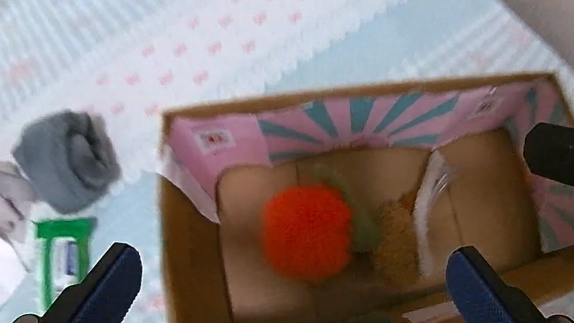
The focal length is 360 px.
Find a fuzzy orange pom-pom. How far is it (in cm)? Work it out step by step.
Pixel: (306, 221)
Edge pixels: (306, 185), (306, 281)
Span in pixels = 281 - 185 = 96 px
Physical span: about 7.6 cm
Distance from the camera = focal length * physical span / span in pixels = 360 * 7.6 / 96 = 28.5 cm
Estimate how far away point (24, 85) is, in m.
0.379
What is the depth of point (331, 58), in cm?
39.3
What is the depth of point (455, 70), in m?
0.397
